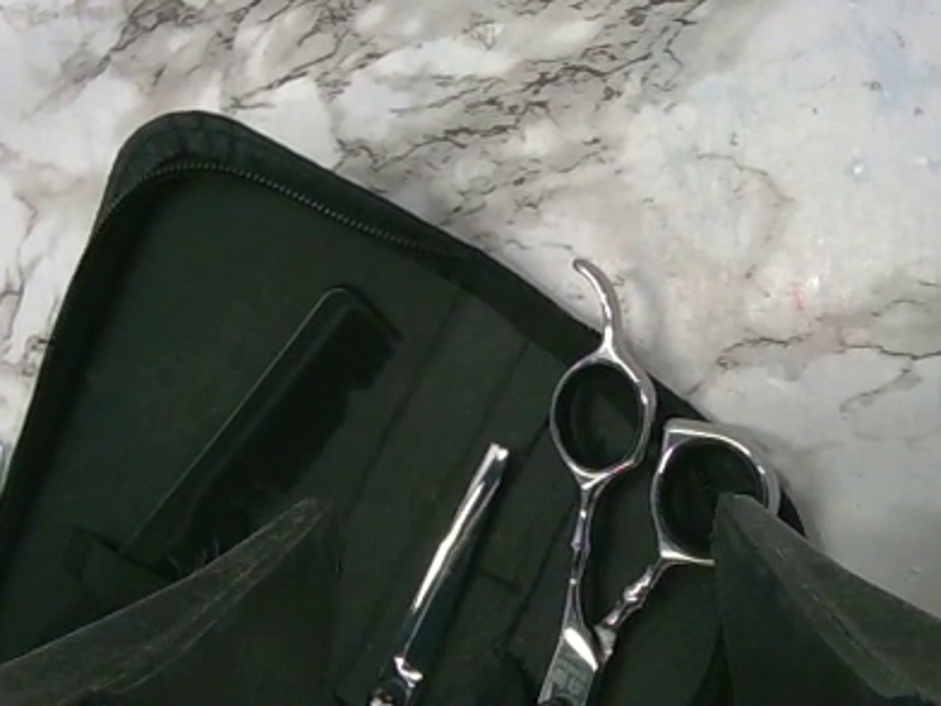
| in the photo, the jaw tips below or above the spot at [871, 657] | Above. |
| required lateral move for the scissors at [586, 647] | Right. |
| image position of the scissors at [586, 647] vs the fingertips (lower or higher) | Lower. |
